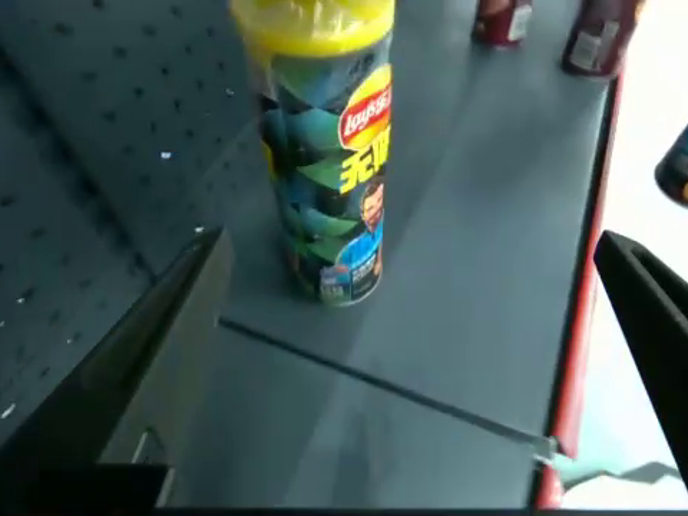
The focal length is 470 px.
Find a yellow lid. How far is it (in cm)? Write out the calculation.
Location: (294, 27)
Edge pixels: (241, 28), (390, 28)
Apparent size = 390 − 241 = 149 px
Real size ≈ 6.0 cm
Distance from the camera = focal length × real size / apparent size = 470 × 6.0 / 149 = 18.9 cm
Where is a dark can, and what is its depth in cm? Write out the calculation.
Location: (505, 27)
Edge pixels: (475, 23), (528, 23)
Apparent size = 528 − 475 = 53 px
Real size ≈ 6.2 cm
Distance from the camera = focal length × real size / apparent size = 470 × 6.2 / 53 = 55.0 cm
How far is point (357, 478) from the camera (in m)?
0.280
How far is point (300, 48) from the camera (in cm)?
18.8
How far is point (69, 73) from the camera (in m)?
0.239
